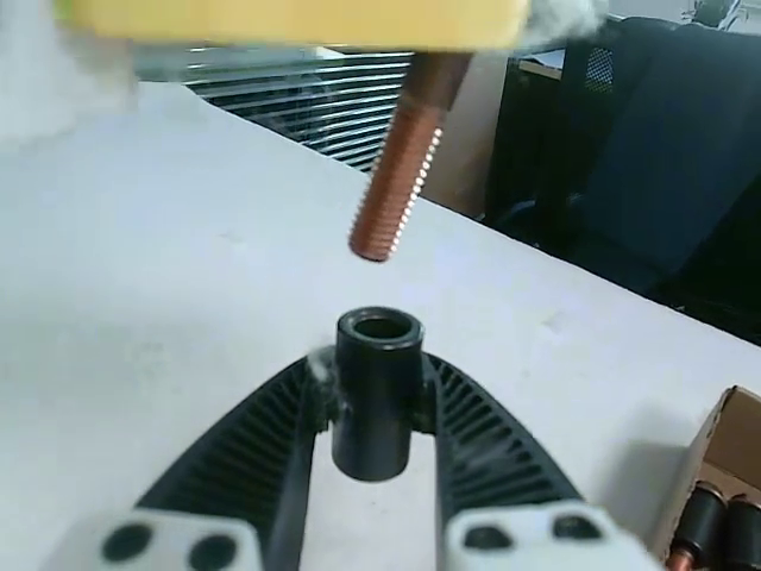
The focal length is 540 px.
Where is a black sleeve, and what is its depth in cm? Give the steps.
Location: (379, 418)
Opposite edges: (375, 481), (381, 307)
Size in the image = √((381 − 375)² + (481 − 307)²) = 174 px
Real size ≈ 4.1 cm
Depth = focal length × real size ÷ size in the image = 540 × 4.1 ÷ 174 = 12.7 cm
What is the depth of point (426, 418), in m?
0.121
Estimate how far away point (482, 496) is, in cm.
8.5
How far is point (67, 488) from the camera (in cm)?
22.2
